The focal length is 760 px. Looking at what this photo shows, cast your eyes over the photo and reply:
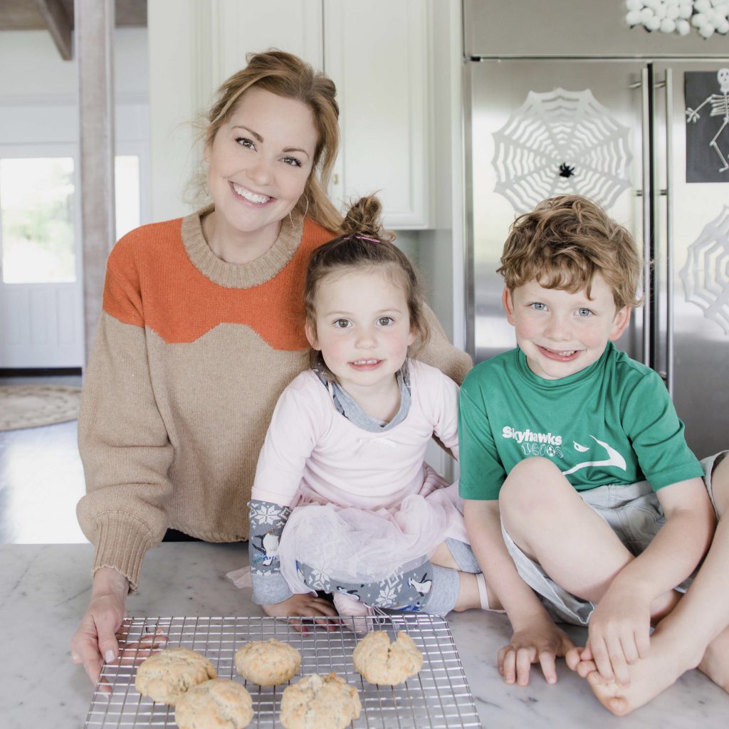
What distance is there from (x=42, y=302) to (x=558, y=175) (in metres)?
6.01

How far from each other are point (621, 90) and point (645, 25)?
218mm

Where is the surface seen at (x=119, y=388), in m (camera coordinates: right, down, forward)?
(-0.44, 0.04, 1.37)

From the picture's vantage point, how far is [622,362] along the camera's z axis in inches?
46.5

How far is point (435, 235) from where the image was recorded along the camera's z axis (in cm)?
283

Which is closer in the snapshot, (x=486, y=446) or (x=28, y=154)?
(x=486, y=446)

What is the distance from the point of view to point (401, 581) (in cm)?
110

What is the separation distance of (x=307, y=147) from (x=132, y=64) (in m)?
6.26

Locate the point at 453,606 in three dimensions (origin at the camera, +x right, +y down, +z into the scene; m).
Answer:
(0.14, 0.37, 1.17)

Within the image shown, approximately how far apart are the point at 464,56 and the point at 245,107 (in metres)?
1.40

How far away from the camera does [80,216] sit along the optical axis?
9.53 feet

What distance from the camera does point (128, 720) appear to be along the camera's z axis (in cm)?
86

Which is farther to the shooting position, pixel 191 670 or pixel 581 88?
pixel 581 88

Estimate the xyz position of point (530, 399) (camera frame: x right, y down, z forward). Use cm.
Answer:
(26, 5, 119)

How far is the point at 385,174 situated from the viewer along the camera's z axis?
2.71 metres

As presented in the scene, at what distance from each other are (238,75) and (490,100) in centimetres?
133

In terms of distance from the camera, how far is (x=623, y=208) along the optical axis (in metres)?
2.48

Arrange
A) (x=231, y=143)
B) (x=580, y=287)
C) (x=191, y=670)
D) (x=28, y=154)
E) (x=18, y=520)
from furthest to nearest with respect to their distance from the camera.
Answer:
(x=28, y=154)
(x=18, y=520)
(x=231, y=143)
(x=580, y=287)
(x=191, y=670)

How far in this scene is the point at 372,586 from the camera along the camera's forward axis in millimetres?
1088

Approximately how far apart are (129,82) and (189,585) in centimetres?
650

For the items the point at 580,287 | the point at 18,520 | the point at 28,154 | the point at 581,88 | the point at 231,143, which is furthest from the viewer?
the point at 28,154

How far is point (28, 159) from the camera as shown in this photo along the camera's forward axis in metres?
7.16
